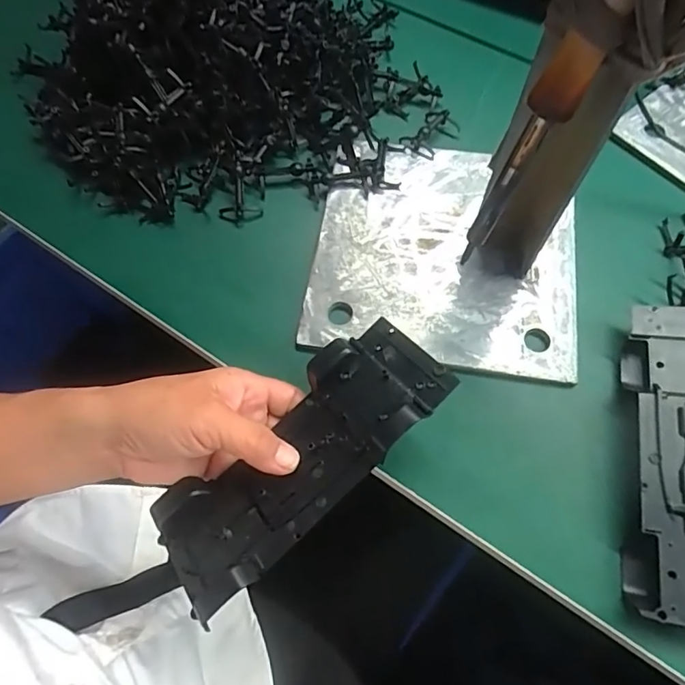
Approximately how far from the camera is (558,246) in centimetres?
39.9

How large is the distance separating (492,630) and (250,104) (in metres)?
0.743

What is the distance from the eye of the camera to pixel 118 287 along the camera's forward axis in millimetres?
395

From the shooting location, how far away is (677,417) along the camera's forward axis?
318 mm

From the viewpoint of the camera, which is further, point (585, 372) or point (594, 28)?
point (585, 372)

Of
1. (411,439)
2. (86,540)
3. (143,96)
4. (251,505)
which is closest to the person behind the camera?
(251,505)

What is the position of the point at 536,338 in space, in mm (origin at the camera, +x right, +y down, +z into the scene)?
(138, -3, 365)

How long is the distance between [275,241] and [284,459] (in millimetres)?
189

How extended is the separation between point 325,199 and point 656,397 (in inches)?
11.12

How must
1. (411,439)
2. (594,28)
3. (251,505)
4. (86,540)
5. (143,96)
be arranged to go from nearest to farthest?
(594,28), (251,505), (411,439), (143,96), (86,540)

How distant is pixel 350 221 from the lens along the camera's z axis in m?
0.411

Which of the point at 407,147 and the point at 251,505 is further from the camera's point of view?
the point at 407,147

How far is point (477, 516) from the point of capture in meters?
0.334

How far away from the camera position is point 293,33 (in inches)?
17.03

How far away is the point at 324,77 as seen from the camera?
1.477 ft

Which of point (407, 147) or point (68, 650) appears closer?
point (68, 650)

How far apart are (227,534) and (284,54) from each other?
0.372 meters

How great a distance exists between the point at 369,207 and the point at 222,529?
263 mm

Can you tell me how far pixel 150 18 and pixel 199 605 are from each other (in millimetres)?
427

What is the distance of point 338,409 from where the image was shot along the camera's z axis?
1.028 ft

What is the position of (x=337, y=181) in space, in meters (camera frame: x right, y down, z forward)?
(-0.004, -0.132, 0.423)

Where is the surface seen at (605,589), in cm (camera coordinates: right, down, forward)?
(15.7, 14.7, 30.8)

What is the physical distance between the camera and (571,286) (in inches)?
15.19
